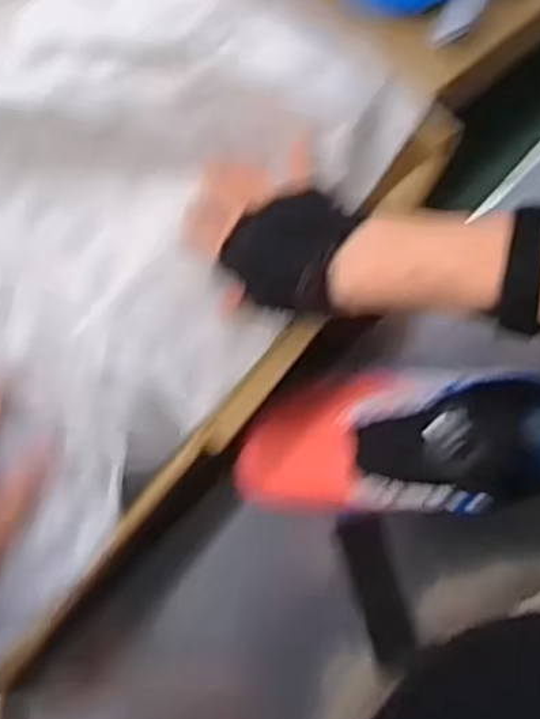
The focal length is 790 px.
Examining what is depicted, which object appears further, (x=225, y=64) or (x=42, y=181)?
(x=42, y=181)

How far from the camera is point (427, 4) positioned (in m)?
0.493

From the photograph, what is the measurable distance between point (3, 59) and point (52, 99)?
0.034 metres

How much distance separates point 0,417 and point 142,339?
0.384 feet

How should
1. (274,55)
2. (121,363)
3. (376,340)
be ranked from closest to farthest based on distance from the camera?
(274,55) → (121,363) → (376,340)

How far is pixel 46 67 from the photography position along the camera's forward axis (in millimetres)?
463

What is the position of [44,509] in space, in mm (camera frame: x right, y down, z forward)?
(-135, 87, 526)

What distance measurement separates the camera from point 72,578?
20.08 inches

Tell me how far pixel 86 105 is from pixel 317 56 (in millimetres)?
143

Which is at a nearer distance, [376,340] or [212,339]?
[212,339]

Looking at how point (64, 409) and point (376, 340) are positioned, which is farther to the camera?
point (376, 340)

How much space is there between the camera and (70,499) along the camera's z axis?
0.522 m

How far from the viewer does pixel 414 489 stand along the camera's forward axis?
0.492 meters

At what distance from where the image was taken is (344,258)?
1.305ft

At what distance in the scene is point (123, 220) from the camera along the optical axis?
20.39 inches

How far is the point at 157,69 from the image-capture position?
0.470 metres

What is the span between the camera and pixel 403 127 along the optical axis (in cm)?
48.6

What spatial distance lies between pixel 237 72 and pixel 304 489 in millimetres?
267

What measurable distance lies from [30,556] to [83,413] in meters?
0.088

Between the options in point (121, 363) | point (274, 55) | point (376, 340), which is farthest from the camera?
point (376, 340)

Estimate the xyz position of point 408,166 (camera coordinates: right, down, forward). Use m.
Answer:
(0.091, -0.127, 0.495)

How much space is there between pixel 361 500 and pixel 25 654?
0.214m

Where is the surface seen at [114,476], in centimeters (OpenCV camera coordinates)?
(-9.2, 6.8, 51.7)
